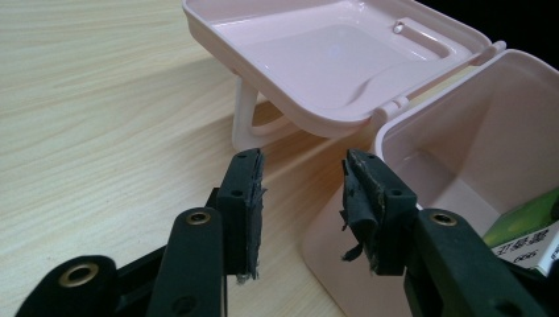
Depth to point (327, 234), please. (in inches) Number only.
7.1
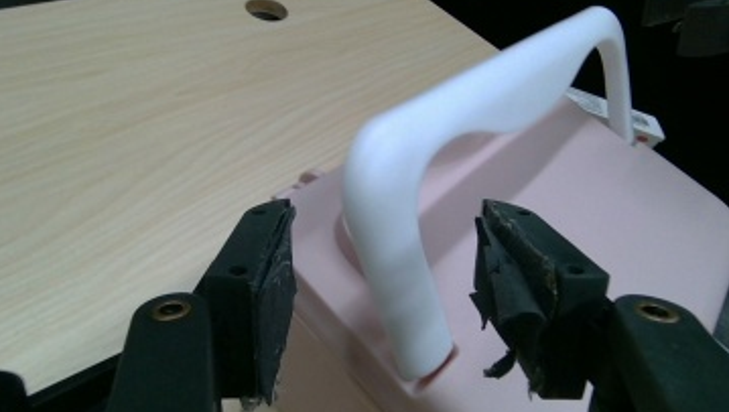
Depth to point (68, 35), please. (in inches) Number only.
15.7
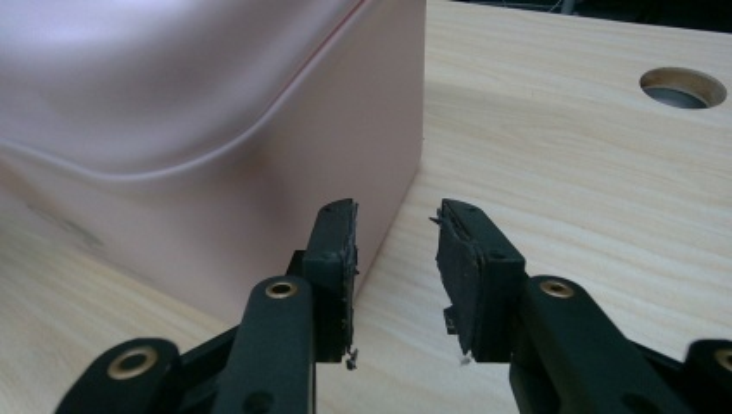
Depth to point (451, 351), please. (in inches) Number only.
6.6
